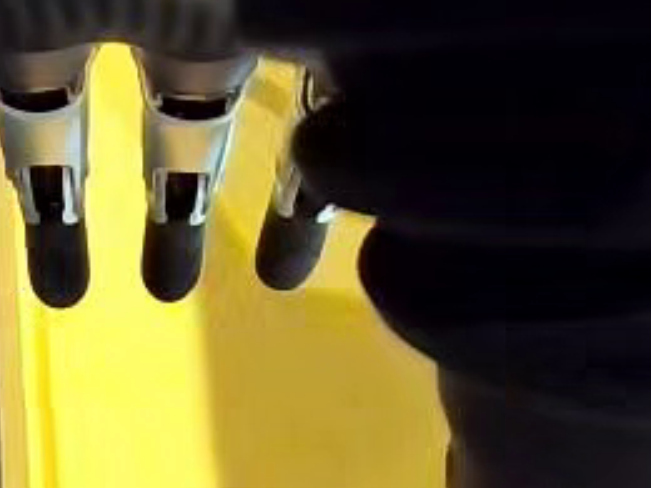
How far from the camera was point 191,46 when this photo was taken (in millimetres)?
85

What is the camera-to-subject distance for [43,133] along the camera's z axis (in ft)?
0.46

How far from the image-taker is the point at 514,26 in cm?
6.2

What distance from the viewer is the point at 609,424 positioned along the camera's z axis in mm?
90

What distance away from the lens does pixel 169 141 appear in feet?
0.45

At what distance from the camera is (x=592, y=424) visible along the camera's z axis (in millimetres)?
93

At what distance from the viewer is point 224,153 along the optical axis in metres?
0.15

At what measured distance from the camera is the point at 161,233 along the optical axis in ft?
0.56

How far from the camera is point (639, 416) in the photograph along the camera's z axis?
0.274ft
